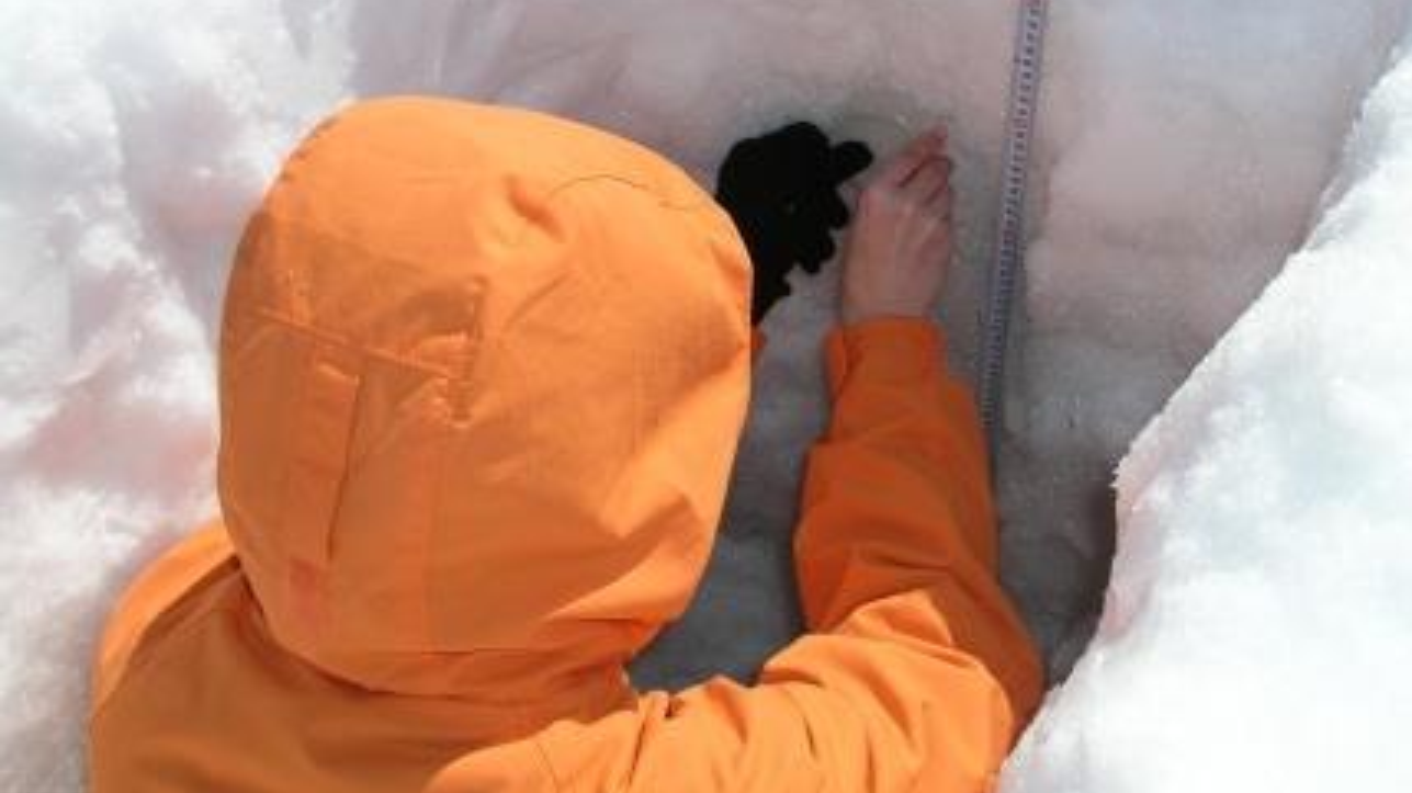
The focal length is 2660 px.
To pick up the jacket hood, how wide is it across? Roughly is fine. Tell me briefly.
Answer:
The breadth of the jacket hood is about 0.3 m.
I want to know how far the jacket hood is from the camera. Roughly is fine. Tell me briefly.
Answer:
Along the camera's viewing axis, the jacket hood is 1.4 m out.
